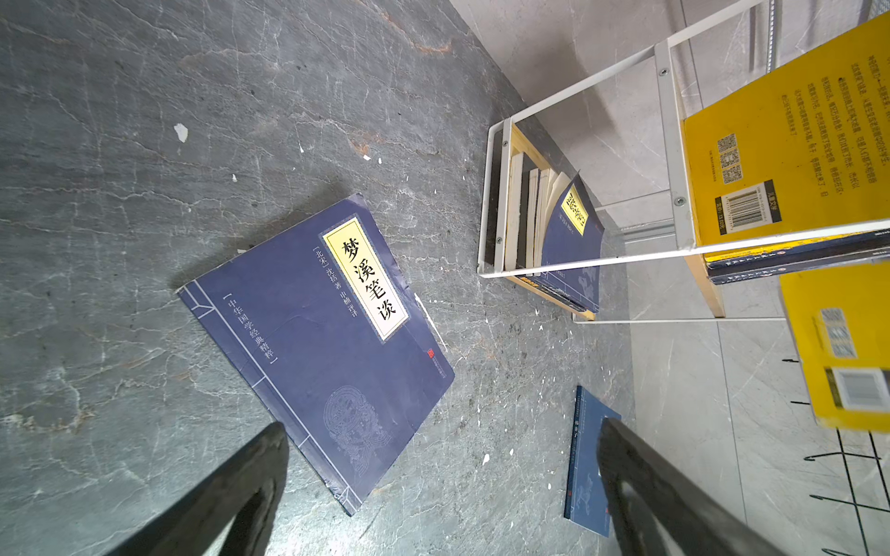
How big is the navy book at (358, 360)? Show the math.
Physical size ≈ 18.6 cm
Opposite edges: (266, 241), (414, 432)
Apparent size = √((414 − 266)² + (432 − 241)²) = 242 px
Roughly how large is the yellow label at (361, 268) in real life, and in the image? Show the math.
Physical size ≈ 9.4 cm
Opposite edges: (339, 226), (395, 330)
Apparent size = √((395 − 339)² + (330 − 226)²) = 118 px
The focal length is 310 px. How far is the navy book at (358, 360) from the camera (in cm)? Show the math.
Depth = focal length × physical size / apparent size = 310 × 18.6 / 242 = 23.8 cm
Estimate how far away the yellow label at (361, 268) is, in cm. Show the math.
Depth = focal length × physical size / apparent size = 310 × 9.4 / 118 = 24.7 cm
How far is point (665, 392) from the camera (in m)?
0.801
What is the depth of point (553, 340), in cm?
50.3
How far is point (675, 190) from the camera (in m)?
0.256
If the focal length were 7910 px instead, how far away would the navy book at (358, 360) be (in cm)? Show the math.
Depth = focal length × physical size / apparent size = 7910 × 18.6 / 242 = 608.0 cm
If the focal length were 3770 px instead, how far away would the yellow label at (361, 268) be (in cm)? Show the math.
Depth = focal length × physical size / apparent size = 3770 × 9.4 / 118 = 300.3 cm
